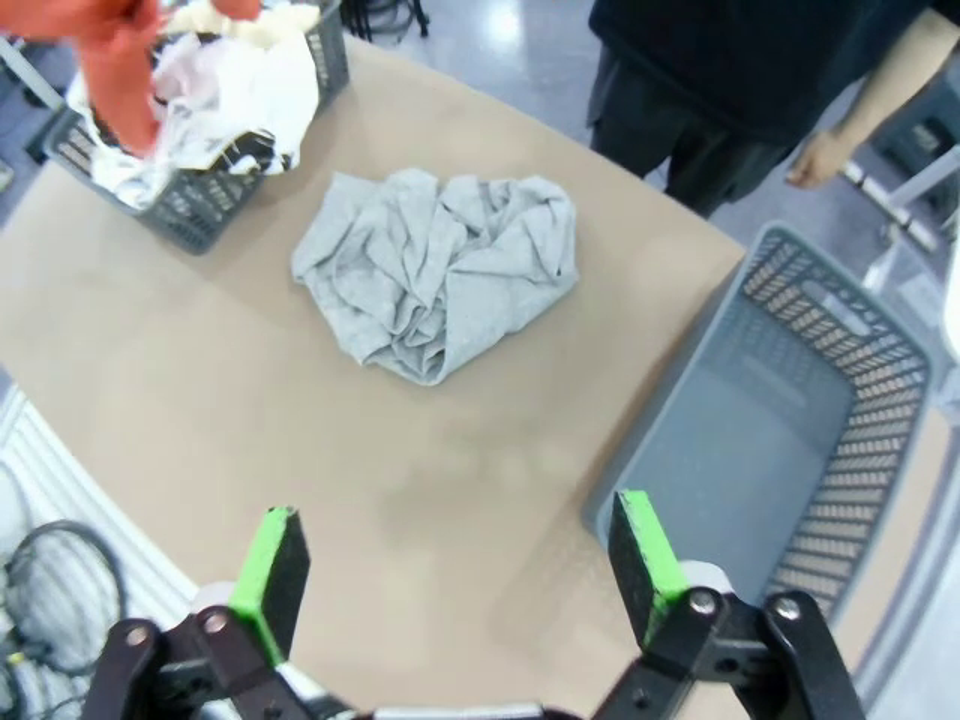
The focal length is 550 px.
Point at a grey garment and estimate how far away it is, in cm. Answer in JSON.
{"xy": [422, 270], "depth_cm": 47.1}
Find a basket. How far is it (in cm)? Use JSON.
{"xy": [198, 203], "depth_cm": 46.1}
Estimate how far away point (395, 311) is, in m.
0.467
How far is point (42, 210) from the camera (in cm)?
53.9
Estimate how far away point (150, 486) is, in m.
0.474
